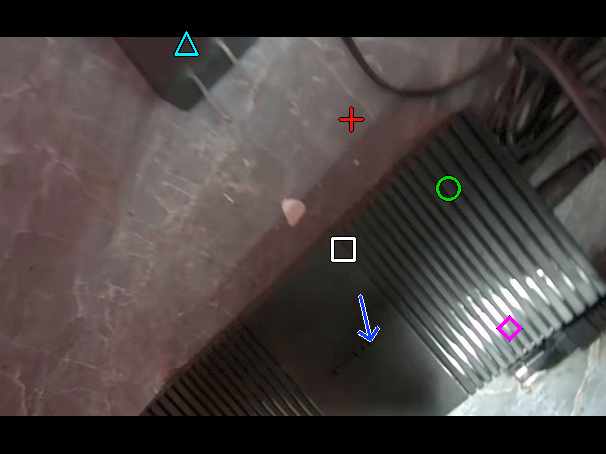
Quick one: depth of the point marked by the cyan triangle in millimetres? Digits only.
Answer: 113
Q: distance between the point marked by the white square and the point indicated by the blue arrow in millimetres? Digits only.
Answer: 27
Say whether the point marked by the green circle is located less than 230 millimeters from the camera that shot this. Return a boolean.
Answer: True
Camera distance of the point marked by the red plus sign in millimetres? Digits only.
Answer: 136
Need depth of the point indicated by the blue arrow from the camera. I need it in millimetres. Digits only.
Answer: 113
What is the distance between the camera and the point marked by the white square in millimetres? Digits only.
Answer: 112
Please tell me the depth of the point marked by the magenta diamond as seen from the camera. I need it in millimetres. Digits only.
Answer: 110
